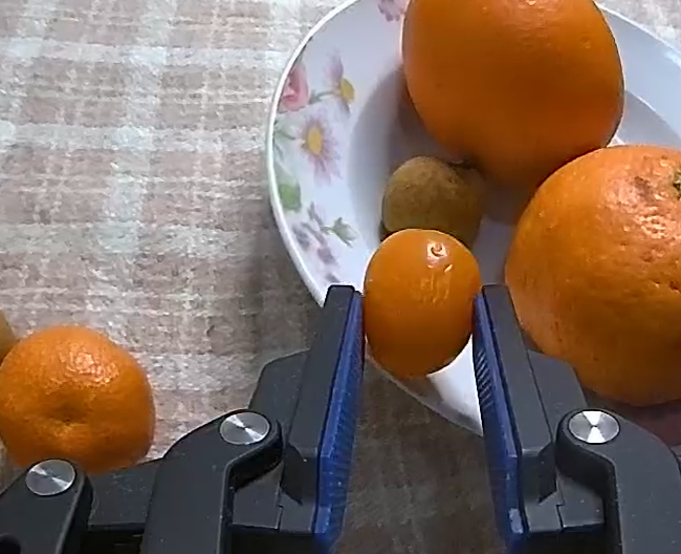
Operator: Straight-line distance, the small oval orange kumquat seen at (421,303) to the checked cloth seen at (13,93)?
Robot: 16.3 centimeters.
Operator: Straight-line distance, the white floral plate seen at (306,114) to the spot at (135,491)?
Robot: 12.1 centimeters.
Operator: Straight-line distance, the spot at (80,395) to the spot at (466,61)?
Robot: 12.7 centimeters.
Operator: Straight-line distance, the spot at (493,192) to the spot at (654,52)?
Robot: 10.4 centimeters.
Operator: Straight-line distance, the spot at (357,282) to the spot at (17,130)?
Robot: 12.5 centimeters.
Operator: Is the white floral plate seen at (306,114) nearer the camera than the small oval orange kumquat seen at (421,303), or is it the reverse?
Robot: The small oval orange kumquat.
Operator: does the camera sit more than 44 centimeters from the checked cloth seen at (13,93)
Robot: No.
